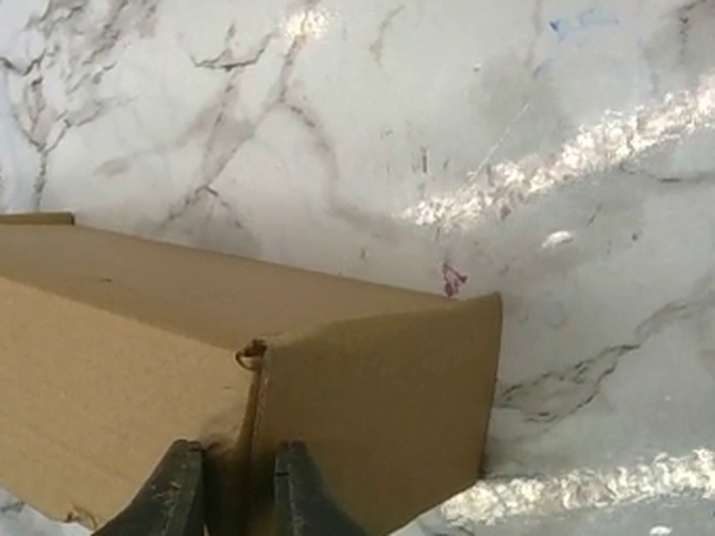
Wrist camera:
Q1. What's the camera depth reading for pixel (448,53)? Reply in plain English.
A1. I'd estimate 0.213 m.

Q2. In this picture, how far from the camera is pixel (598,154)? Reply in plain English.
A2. Approximately 0.194 m.

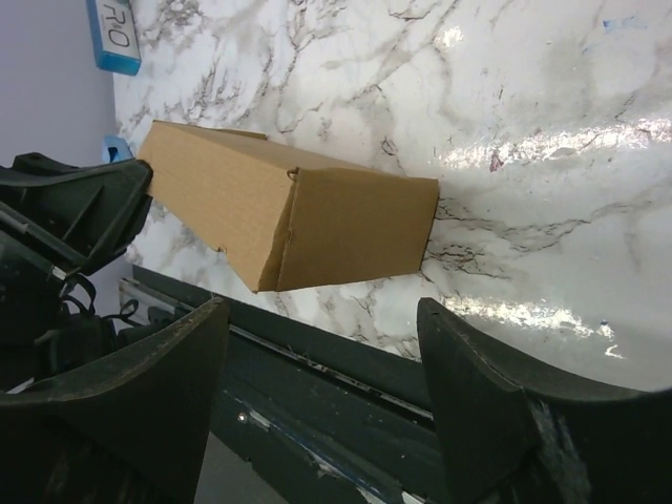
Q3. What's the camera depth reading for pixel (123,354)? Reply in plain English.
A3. I'd estimate 0.096 m.

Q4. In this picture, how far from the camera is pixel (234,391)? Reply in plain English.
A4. Approximately 0.418 m.

